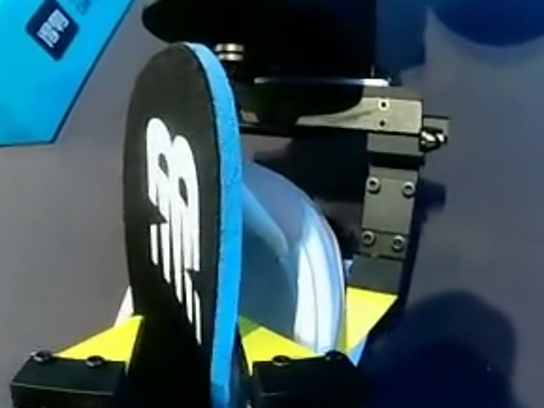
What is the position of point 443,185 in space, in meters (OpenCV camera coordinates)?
(0.098, -0.009, 0.212)

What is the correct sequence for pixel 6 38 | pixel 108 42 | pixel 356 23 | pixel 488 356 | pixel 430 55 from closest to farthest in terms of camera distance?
1. pixel 356 23
2. pixel 488 356
3. pixel 430 55
4. pixel 6 38
5. pixel 108 42

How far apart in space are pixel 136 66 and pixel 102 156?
0.366 feet

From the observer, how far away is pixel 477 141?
215 mm

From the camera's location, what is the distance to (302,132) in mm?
159

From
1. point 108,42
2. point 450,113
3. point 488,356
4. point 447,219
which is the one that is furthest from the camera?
point 108,42

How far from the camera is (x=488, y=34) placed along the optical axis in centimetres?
24.2

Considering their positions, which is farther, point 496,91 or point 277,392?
point 496,91

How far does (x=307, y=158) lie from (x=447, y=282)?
0.382ft

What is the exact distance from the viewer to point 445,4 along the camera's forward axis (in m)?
0.269

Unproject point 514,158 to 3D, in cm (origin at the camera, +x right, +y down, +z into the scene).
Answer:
(14.4, -2.2, 20.1)

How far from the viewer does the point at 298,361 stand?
0.302 feet

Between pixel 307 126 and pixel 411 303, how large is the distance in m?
0.106

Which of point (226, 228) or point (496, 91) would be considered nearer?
point (226, 228)

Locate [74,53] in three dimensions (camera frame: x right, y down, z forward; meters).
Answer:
(-0.213, -0.165, 0.375)

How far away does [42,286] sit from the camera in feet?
0.912

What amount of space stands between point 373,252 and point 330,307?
0.034 metres

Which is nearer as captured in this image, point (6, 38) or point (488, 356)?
point (488, 356)

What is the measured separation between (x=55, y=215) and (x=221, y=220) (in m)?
0.289

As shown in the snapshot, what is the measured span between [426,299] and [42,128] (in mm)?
372

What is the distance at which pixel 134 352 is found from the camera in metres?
0.096

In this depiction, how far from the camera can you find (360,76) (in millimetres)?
146

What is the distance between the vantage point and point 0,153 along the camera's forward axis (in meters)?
0.401
